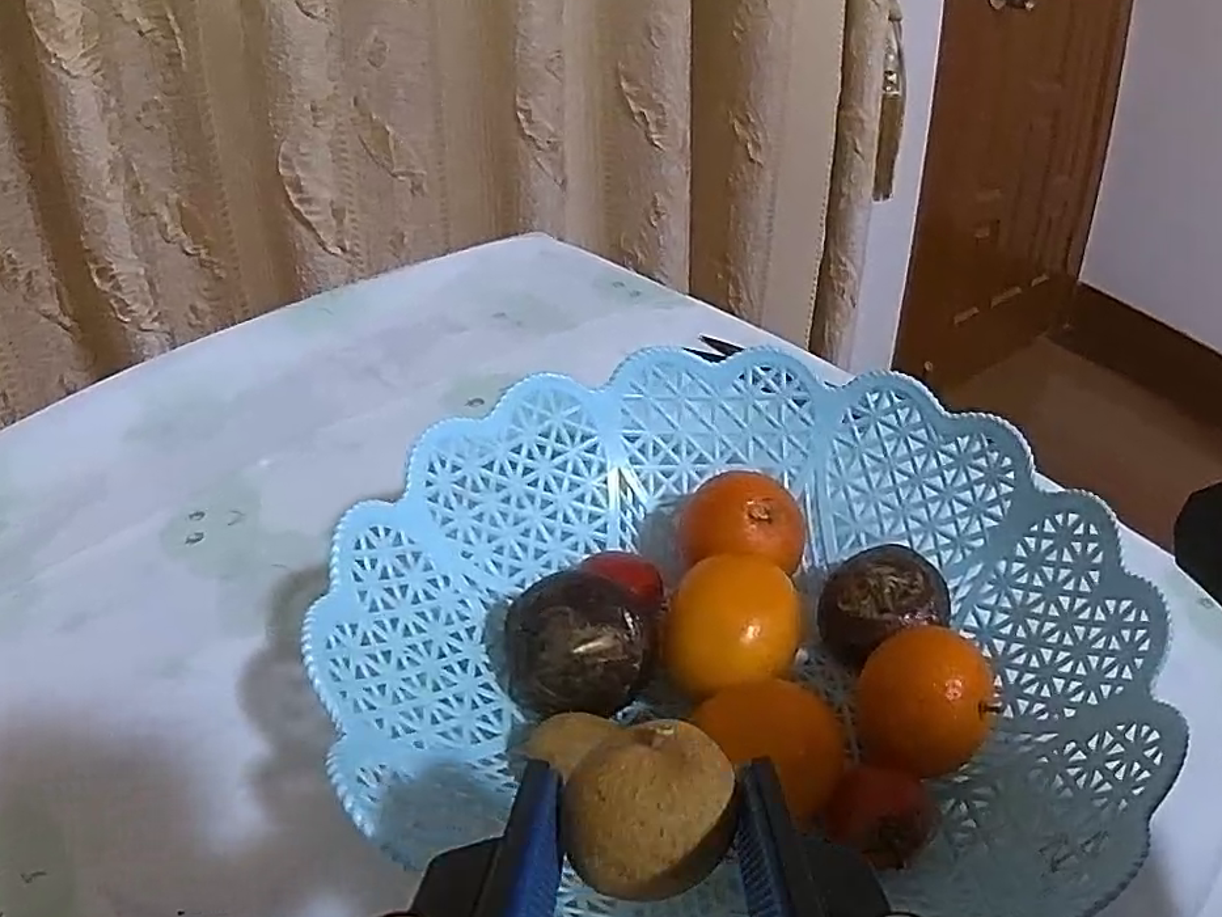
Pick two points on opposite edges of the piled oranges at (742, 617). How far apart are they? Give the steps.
True span ≈ 3.8 cm
Edge pixels: (665, 640), (801, 600)
Apparent span = √((801 − 665)² + (640 − 600)²) = 142 px
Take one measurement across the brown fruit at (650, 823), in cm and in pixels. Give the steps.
True span ≈ 2.7 cm
Edge pixels: (650, 723), (650, 900)
Apparent span = 900 − 723 = 177 px
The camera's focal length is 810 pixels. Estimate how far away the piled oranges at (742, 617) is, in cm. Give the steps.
Depth = focal length × true span ÷ apparent span = 810 × 3.8 ÷ 142 = 21.7 cm
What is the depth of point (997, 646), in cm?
22.0
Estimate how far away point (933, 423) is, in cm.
24.6
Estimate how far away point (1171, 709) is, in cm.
15.6
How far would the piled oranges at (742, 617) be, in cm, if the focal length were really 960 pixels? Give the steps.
Depth = focal length × true span ÷ apparent span = 960 × 3.8 ÷ 142 = 25.7 cm
